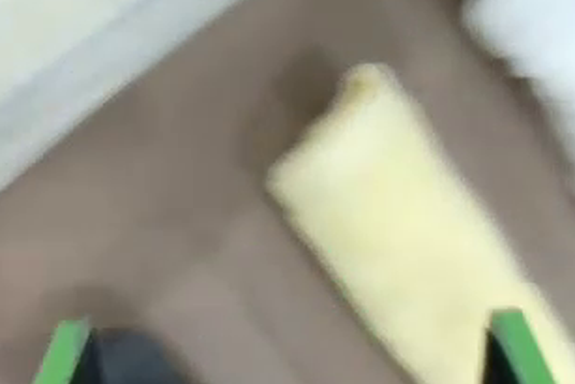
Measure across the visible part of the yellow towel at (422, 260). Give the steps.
Actual span ≈ 8.7 cm
Edges: (351, 308), (490, 216)
Apparent span = sqrt((490 - 351)^2 + (308 - 216)^2) = 167 px
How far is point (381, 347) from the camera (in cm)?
37.6
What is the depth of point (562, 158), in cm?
43.4
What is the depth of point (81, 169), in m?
0.333
